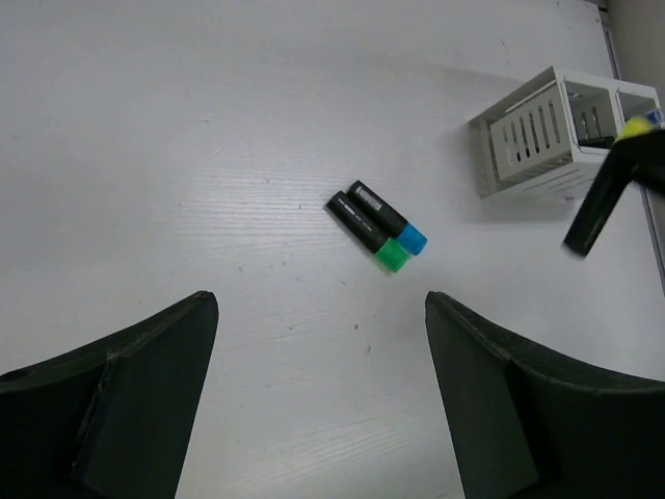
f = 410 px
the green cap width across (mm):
30
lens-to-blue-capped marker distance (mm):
441
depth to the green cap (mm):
434
